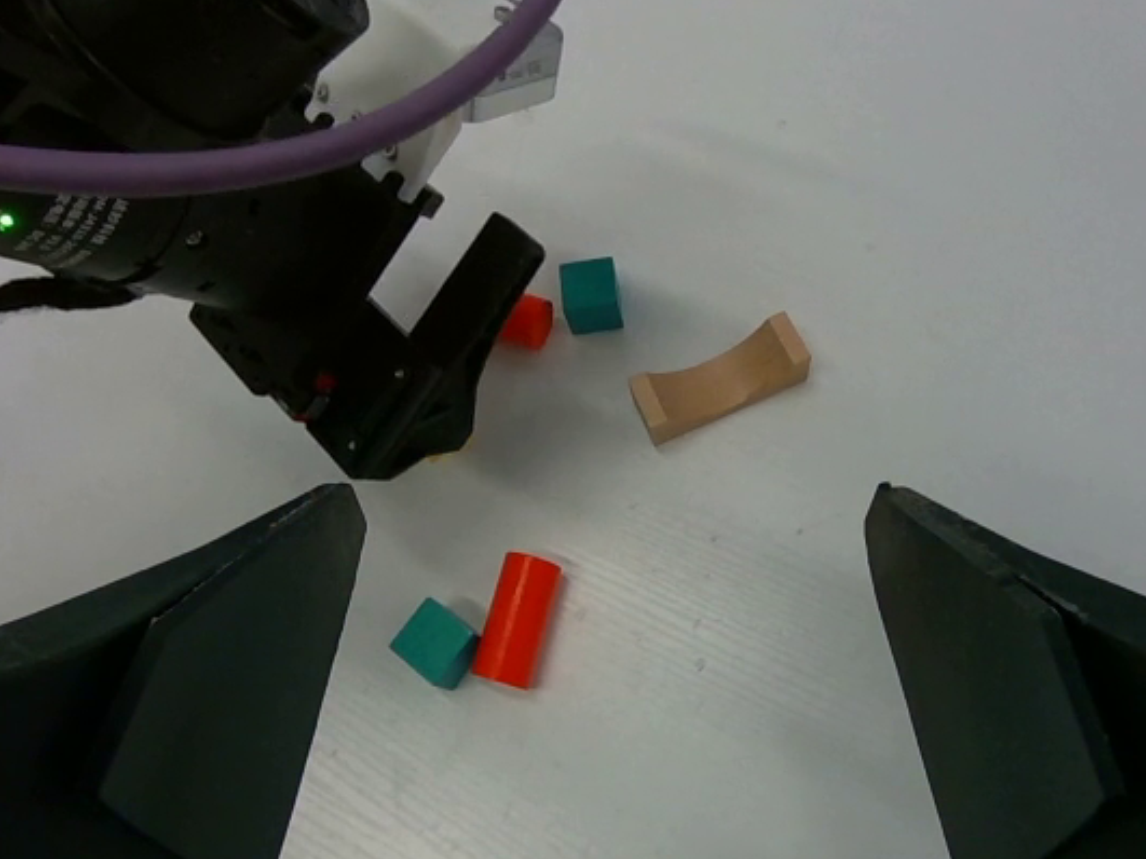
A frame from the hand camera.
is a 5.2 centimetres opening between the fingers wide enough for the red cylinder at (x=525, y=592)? yes
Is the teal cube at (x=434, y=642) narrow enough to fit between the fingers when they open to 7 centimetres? yes
